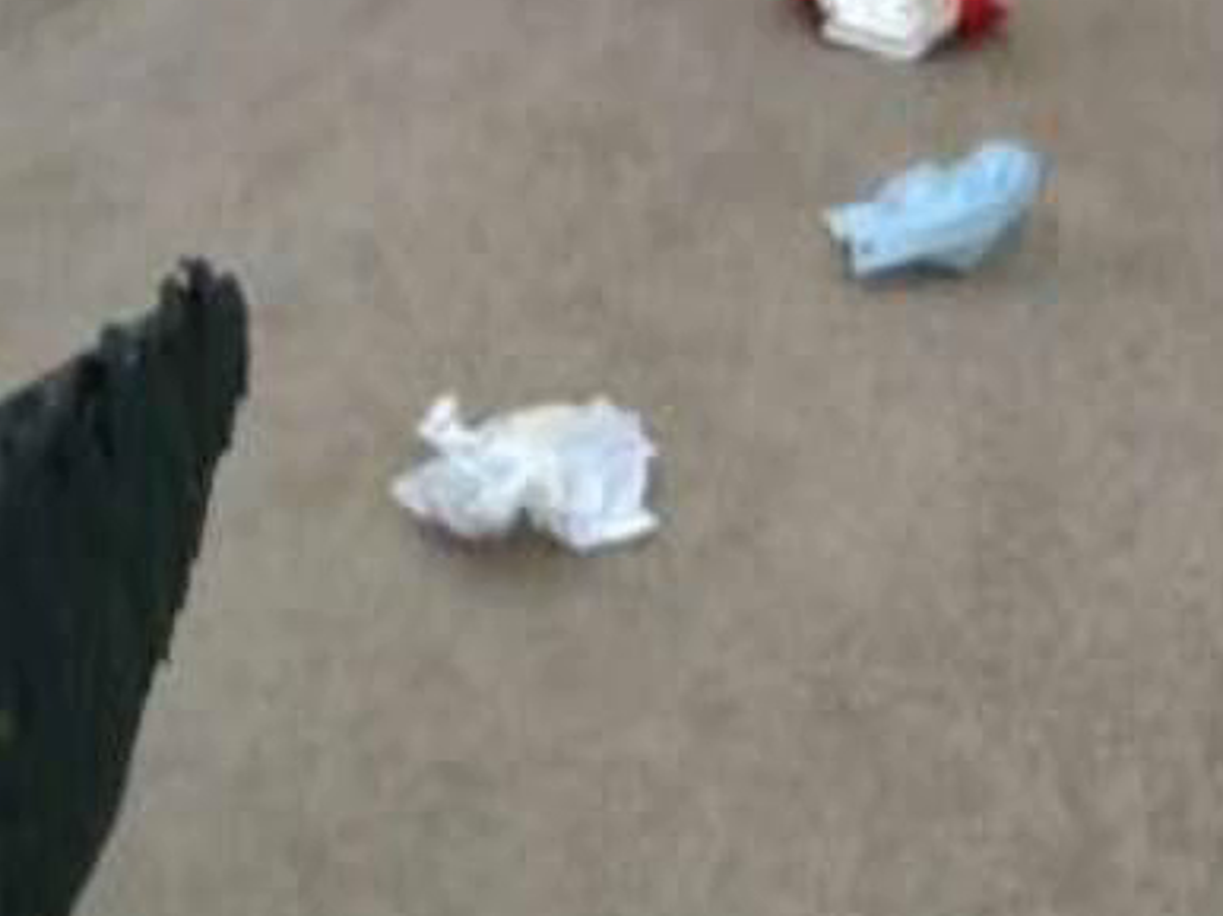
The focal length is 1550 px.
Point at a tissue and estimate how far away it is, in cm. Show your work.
Position in the image: (527, 477)
Endpoints: (401, 471), (654, 476)
Apparent span = √((654 − 401)² + (476 − 471)²) = 253 px
Actual span ≈ 10.5 cm
Distance = focal length × actual span / apparent span = 1550 × 10.5 / 253 = 64.3 cm
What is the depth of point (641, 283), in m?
0.808
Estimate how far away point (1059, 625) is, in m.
0.618
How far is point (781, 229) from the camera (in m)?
0.864
